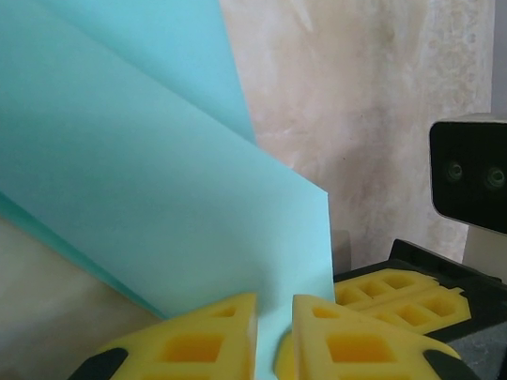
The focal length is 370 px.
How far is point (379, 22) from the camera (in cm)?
18.3
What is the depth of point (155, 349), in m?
0.065
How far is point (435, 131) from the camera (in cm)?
14.5
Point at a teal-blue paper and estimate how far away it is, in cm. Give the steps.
Pixel: (171, 206)
Edge pixels: (74, 261), (180, 98)
Apparent size = √((180 - 74)² + (261 - 98)²) = 194 px
Physical size ≈ 3.9 cm
Distance = focal length × physical size / apparent size = 370 × 3.9 / 194 = 7.4 cm
